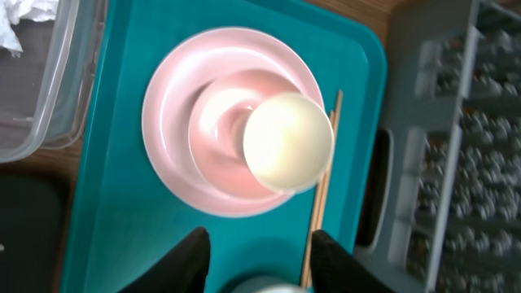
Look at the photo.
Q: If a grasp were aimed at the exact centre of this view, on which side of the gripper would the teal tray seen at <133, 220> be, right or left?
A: left
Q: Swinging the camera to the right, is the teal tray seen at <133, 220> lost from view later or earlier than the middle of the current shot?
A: earlier
